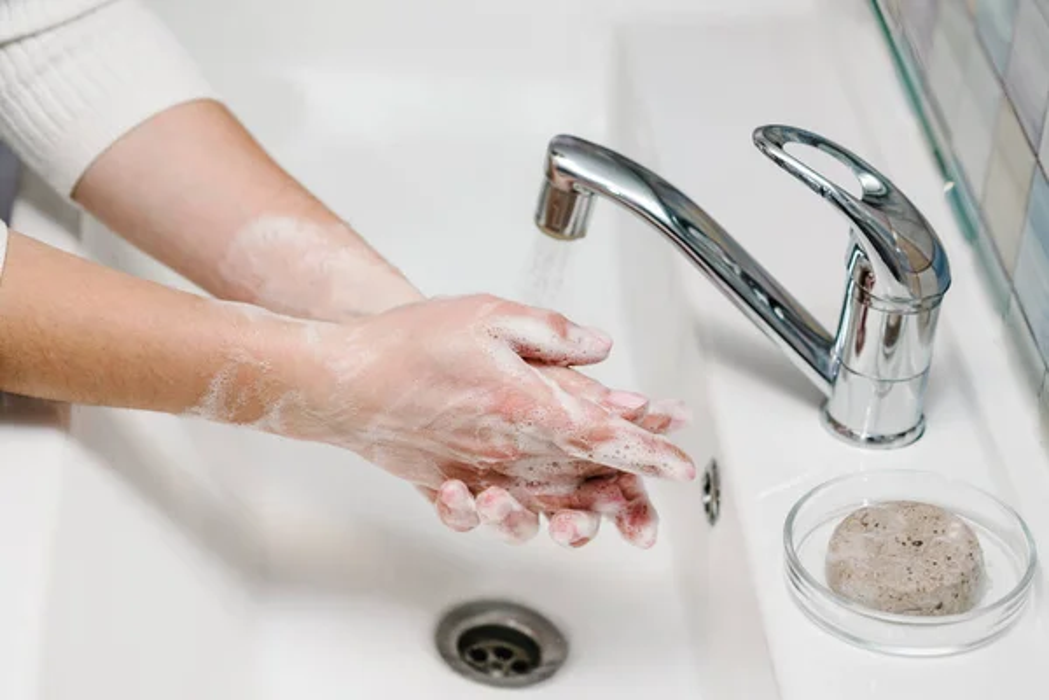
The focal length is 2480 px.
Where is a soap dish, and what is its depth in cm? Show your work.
Pixel: (906, 627)
Endpoints: (784, 546), (1032, 580)
Span in pixels = √((1032 - 784)² + (580 - 546)²) = 250 px
Physical span ≈ 10.1 cm
Depth = focal length × physical span / span in pixels = 2480 × 10.1 / 250 = 100.2 cm
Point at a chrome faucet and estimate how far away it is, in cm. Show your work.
Pixel: (871, 294)
Endpoints: (553, 140), (930, 354)
Span in pixels = √((930 - 553)² + (354 - 140)²) = 434 px
Physical span ≈ 18.6 cm
Depth = focal length × physical span / span in pixels = 2480 × 18.6 / 434 = 106.3 cm
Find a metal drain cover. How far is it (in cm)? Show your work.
Pixel: (500, 643)
Endpoints: (437, 632), (567, 655)
Span in pixels = √((567 - 437)² + (655 - 632)²) = 132 px
Physical span ≈ 6.2 cm
Depth = focal length × physical span / span in pixels = 2480 × 6.2 / 132 = 116.5 cm
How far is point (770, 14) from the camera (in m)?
1.434
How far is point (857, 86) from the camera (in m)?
1.321
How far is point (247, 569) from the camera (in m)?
1.173
